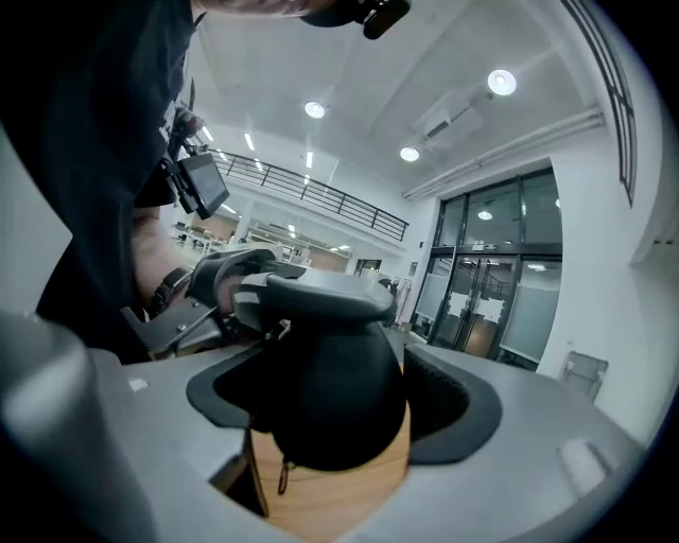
camera to the spot at pixel (387, 245) distance pls
(Unit: metres)
I'd estimate 5.20 metres.

which is deeper the spot at pixel (436, 265) or the spot at pixel (387, 189)
Probably the spot at pixel (387, 189).

What's the distance to the spot at pixel (441, 264) from the camera position in metres?
I'd say 4.03 metres.

please estimate depth for the spot at pixel (395, 175)
(Unit: metres)
That's 5.10 metres.

